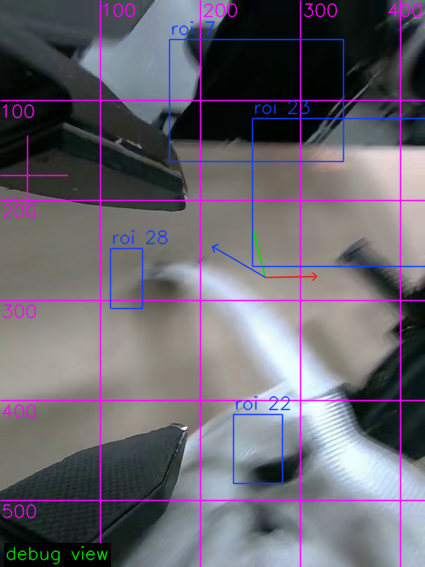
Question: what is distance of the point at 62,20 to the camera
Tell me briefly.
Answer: The point at 62,20 sits about 20.1 cm away.

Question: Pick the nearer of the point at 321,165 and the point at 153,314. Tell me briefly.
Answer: It looks like the point at 153,314 is nearer.

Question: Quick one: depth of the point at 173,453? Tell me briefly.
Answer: Around 8.5 cm.

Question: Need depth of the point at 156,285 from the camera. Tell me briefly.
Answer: Roughly 15.4 cm from the viewpoint.

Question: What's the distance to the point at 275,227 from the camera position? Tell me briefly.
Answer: Around 21.1 cm.

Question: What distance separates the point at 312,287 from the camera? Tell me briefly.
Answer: About 20.1 cm from the camera.

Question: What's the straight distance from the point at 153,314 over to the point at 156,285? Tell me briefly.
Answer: Just about 1.4 cm.

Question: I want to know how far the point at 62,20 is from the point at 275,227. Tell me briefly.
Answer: roughly 17.3 cm

